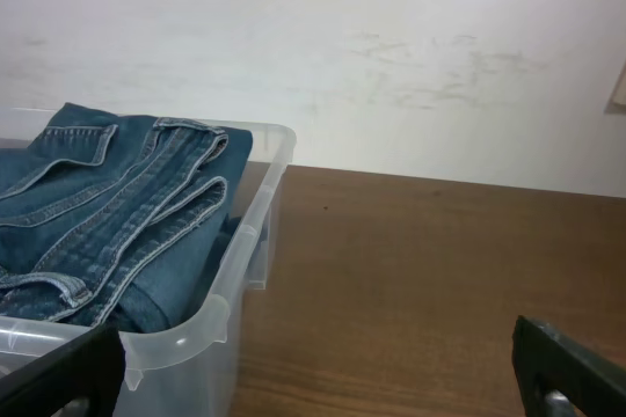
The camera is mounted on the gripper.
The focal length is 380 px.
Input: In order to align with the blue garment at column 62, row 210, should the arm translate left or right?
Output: Left.
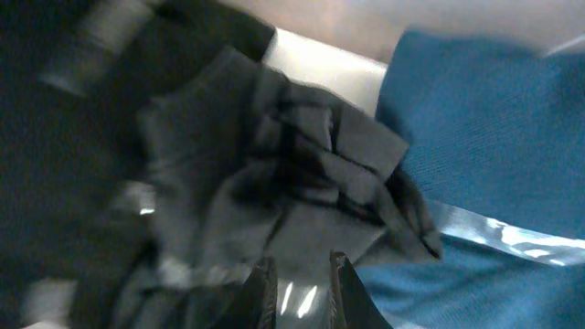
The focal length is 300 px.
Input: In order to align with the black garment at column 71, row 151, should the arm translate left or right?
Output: Left.
